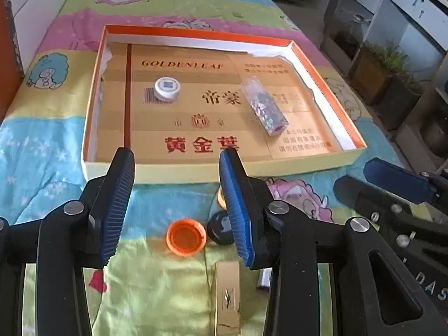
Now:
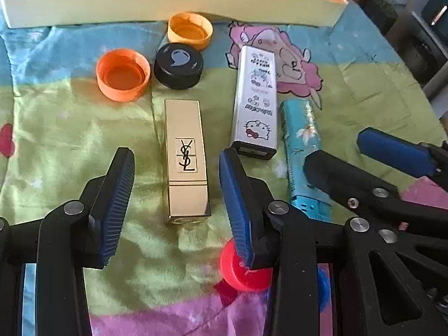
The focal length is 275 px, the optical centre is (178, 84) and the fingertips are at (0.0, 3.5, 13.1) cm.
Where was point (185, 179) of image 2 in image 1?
[226, 312]
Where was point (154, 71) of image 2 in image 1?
[207, 233]
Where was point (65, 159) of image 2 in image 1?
[145, 297]
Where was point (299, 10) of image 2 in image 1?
[324, 162]
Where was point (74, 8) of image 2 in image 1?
[146, 177]
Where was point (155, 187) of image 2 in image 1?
[205, 313]
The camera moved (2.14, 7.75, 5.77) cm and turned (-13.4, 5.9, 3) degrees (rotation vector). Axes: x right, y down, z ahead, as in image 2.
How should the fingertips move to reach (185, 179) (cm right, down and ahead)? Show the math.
Same point in image 1: (226, 312)
Lens distortion: too large to triangulate
Depth ≈ 11.4 cm
Right of the camera ≈ 0.3 cm
Down from the camera ≈ 4.1 cm
From the fingertips = (right, down, depth) − fingertips = (0.3, 4.1, 11.4) − (0.0, 3.5, 13.1) = (0.3, 0.6, -1.7) cm
Is that point where the fingertips would close? yes
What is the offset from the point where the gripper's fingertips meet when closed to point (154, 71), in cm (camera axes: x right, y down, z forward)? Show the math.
Same point in image 1: (207, 233)
Lens distortion: too large to triangulate
Depth ≈ 16.6 cm
Right of the camera = (x − centre x) × depth / focal length = (154 − 178) × 16.6 / 275 = -1.4 cm
Down from the camera = (y − centre y) × depth / focal length = (71 − 84) × 16.6 / 275 = -0.8 cm
From the fingertips = (right, down, depth) − fingertips = (-1.4, -0.8, 16.6) − (0.0, 3.5, 13.1) = (-1.4, -4.3, 3.5) cm
Is that point where the fingertips would close? no
